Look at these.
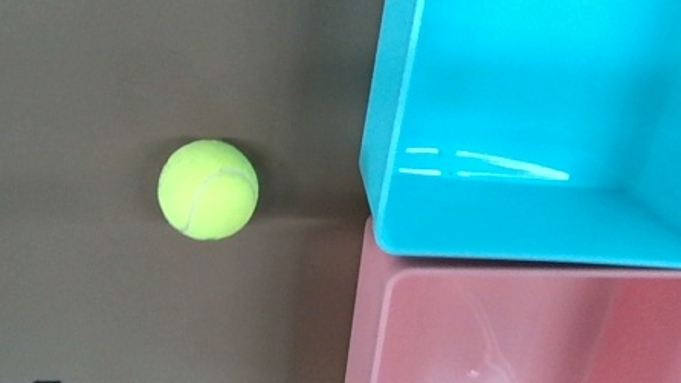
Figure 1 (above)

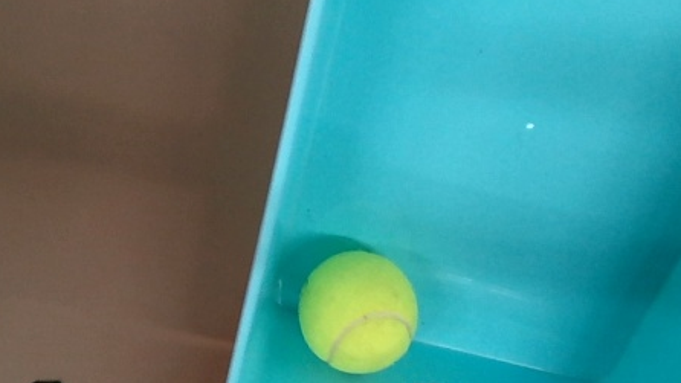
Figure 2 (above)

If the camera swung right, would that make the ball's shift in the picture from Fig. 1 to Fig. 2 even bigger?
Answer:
no
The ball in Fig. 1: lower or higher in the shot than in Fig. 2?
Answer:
higher
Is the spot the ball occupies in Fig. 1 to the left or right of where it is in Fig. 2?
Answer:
left
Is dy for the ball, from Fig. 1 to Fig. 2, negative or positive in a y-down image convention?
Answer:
positive
